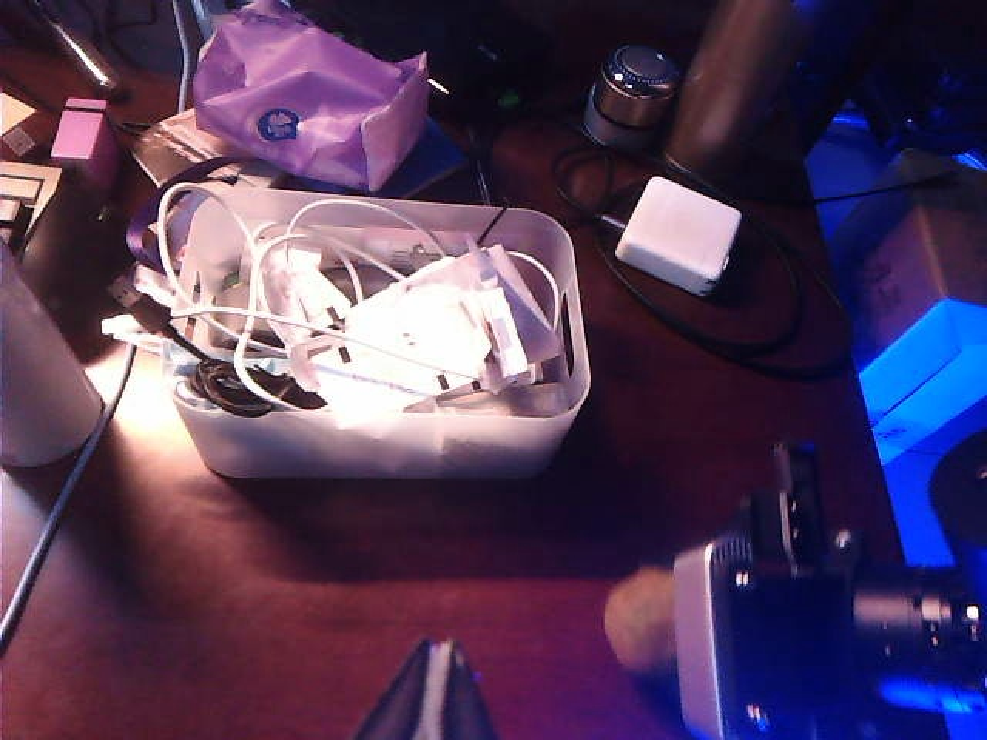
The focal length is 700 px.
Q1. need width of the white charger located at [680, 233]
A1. 7.9 centimeters

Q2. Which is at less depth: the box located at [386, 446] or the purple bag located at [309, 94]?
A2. The box

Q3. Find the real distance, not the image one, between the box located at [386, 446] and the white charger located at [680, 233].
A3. 28.8 centimeters

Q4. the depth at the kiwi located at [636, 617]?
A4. 37.1 centimeters

